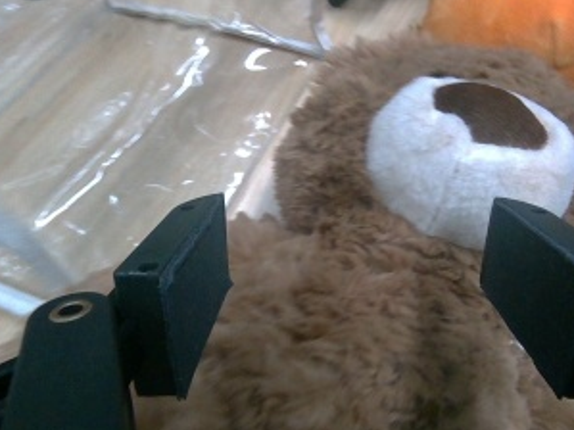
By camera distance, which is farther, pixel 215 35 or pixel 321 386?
pixel 215 35

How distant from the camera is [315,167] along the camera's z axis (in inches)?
5.76

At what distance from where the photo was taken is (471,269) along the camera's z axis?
0.121 metres

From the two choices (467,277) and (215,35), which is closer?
(467,277)

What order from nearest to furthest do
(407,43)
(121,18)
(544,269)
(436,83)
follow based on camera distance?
(544,269) → (436,83) → (407,43) → (121,18)

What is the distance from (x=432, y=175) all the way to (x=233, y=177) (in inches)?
6.46

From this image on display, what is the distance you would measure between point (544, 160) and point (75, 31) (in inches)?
14.61

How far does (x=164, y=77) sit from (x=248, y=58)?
0.064 metres

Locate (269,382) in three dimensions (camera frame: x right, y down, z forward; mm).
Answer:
(-4, 44, 111)

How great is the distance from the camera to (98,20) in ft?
1.182

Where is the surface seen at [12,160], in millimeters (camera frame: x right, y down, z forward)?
(-179, -36, 286)

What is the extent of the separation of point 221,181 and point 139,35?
0.556 feet

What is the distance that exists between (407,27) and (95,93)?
0.801ft

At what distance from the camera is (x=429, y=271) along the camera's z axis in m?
0.121

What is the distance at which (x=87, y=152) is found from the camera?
0.284 m

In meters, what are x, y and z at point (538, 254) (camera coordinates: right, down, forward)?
(0.048, 0.007, 0.076)

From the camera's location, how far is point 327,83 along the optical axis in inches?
6.51

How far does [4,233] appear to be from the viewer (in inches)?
10.11

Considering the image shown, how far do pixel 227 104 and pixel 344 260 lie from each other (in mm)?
201

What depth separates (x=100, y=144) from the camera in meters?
0.286

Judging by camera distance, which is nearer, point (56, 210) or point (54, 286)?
point (54, 286)

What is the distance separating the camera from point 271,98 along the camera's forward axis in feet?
0.972

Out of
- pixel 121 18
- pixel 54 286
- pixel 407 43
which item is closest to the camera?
pixel 407 43
